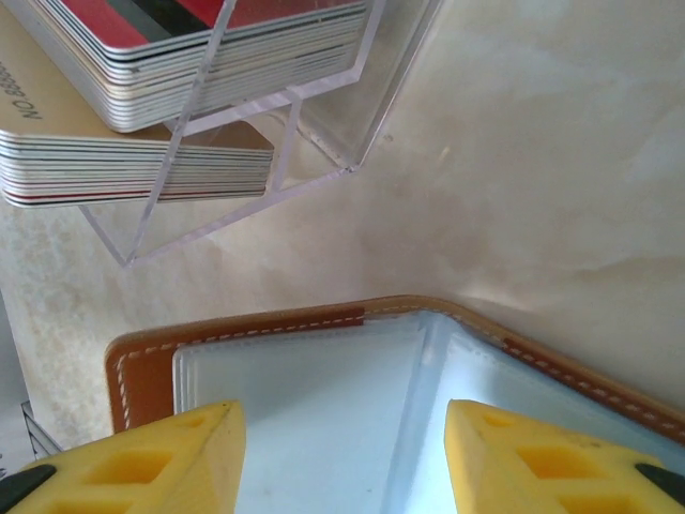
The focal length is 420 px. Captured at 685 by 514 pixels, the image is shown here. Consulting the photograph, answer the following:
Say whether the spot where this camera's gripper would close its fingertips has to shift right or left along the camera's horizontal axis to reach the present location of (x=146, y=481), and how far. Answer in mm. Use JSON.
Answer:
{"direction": "left", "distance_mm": 34}

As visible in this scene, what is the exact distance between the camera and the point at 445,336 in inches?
4.45

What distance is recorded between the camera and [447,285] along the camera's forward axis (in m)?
0.113

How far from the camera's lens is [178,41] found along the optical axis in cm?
6.8

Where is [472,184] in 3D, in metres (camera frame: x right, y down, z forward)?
(0.032, -0.019, 0.103)

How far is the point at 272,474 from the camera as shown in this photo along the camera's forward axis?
0.356ft

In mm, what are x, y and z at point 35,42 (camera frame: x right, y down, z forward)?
(-60, -43, 82)

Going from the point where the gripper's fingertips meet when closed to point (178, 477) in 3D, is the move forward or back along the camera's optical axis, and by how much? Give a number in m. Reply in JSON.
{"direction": "back", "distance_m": 0.032}

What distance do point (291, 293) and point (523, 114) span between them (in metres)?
0.098

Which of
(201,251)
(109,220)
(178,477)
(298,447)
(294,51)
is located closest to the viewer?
(178,477)

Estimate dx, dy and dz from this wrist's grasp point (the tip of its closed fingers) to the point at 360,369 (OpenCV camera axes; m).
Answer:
(0.004, -0.008, 0.013)

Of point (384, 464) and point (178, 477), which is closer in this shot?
point (178, 477)

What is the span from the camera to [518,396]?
0.334ft

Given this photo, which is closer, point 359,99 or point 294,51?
point 294,51

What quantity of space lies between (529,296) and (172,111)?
86 millimetres

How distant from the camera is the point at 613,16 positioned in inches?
3.09

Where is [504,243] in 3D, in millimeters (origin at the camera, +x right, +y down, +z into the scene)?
(39, -4, 101)

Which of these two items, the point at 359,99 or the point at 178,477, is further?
the point at 359,99

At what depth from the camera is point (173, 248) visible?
0.673 ft

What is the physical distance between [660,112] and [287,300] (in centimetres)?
12.1

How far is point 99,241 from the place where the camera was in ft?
0.876

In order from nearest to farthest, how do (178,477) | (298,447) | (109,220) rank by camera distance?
(178,477)
(298,447)
(109,220)

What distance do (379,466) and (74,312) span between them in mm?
310

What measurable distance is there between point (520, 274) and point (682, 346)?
33mm

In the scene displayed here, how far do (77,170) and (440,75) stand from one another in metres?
0.081

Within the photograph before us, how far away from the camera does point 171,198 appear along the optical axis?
3.43 inches

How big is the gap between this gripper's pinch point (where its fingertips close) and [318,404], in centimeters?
1.4
